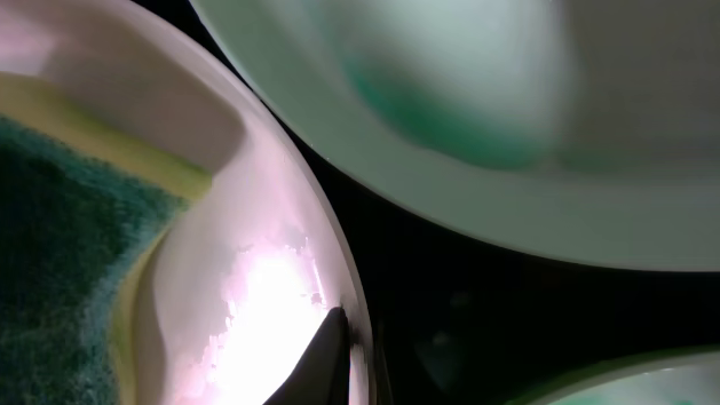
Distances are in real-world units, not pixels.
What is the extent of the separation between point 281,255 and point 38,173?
0.07 metres

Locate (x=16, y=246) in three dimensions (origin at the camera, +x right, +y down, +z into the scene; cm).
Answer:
(-10.2, 1.3, 10.8)

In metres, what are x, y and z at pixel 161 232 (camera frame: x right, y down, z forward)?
(-0.055, 0.008, 0.102)

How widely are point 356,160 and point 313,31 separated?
3.1cm

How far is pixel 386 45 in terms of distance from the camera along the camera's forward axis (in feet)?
0.28

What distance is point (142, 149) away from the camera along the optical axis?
97 millimetres

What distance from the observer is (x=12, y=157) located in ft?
0.34

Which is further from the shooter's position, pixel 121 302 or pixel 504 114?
pixel 121 302

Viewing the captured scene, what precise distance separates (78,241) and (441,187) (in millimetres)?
102

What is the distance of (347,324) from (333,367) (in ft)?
0.08

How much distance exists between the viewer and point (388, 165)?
8.2 centimetres

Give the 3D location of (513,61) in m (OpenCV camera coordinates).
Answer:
(0.034, -0.031, 0.081)

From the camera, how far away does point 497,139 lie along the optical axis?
8.5cm

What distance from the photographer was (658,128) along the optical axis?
0.08 meters

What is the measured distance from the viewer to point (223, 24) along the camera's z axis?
0.07 metres

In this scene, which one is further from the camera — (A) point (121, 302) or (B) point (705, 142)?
(A) point (121, 302)

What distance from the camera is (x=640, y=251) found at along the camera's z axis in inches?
2.90

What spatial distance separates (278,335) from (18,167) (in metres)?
0.09

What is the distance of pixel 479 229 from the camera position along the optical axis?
0.254ft

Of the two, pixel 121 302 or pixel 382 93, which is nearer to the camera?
pixel 382 93
